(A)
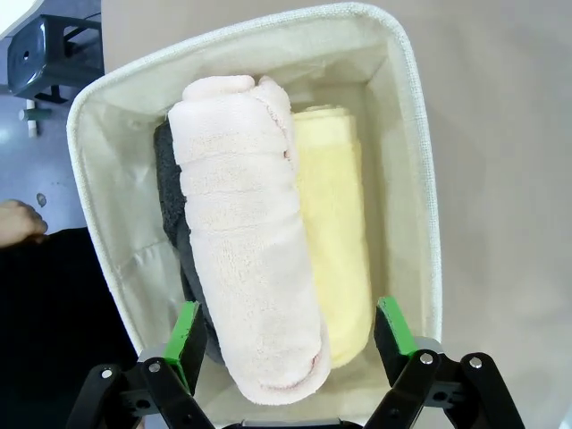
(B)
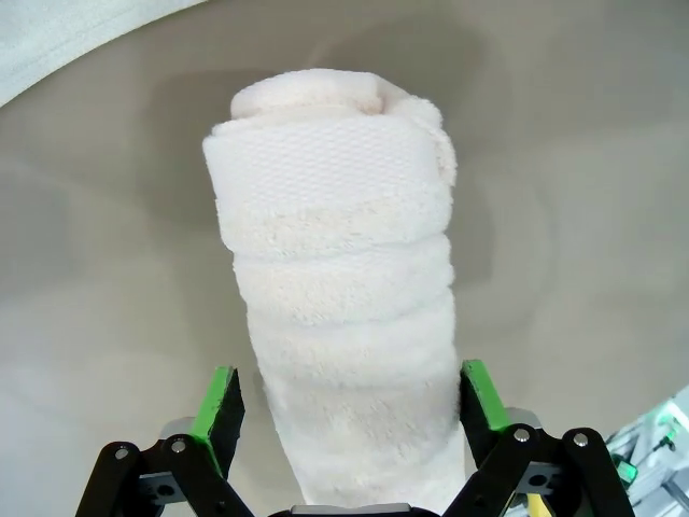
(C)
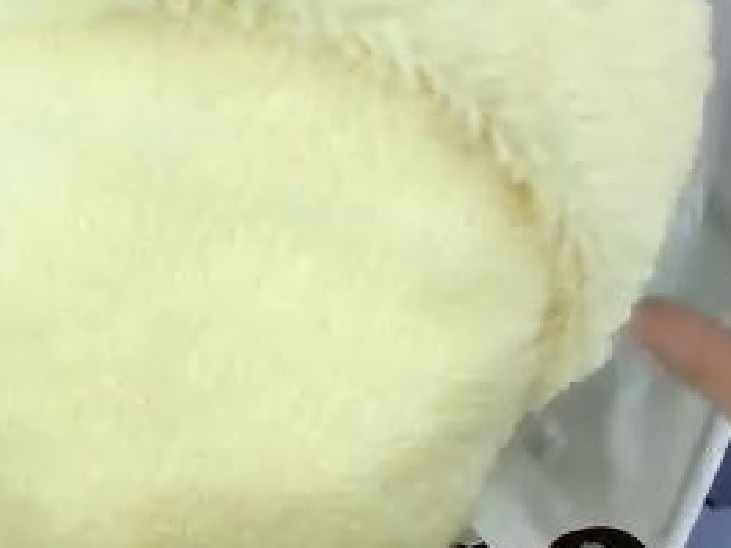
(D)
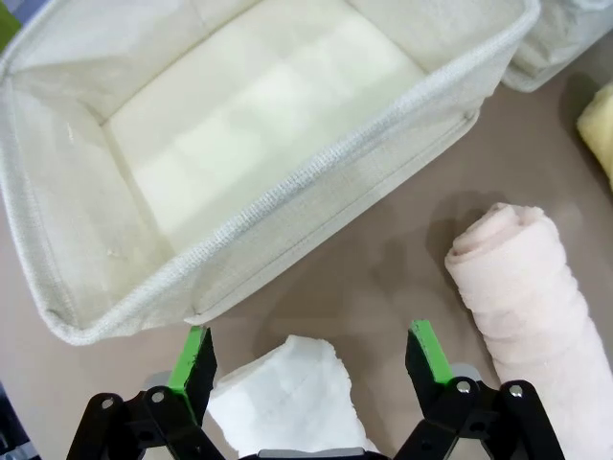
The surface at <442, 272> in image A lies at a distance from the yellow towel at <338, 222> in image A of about 14.0 centimeters.
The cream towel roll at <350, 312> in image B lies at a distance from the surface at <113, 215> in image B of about 11.5 centimeters.
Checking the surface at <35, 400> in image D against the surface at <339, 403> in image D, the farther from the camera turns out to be the surface at <35, 400> in image D.
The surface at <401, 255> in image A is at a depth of 26.3 centimeters.
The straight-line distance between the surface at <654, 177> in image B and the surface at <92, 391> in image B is 33.3 centimeters.
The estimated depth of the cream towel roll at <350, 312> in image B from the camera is 10.3 centimeters.
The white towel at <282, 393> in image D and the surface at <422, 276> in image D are 12.5 centimeters apart.
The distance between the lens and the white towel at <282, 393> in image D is 16.7 centimeters.
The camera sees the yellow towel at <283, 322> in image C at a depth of 8.0 centimeters.
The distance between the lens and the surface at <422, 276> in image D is 23.1 centimeters.
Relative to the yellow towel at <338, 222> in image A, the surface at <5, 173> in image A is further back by 112.3 centimeters.
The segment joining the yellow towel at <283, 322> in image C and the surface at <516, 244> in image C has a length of 2.0 centimeters.
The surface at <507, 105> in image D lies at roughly 23.2 centimeters from the camera.
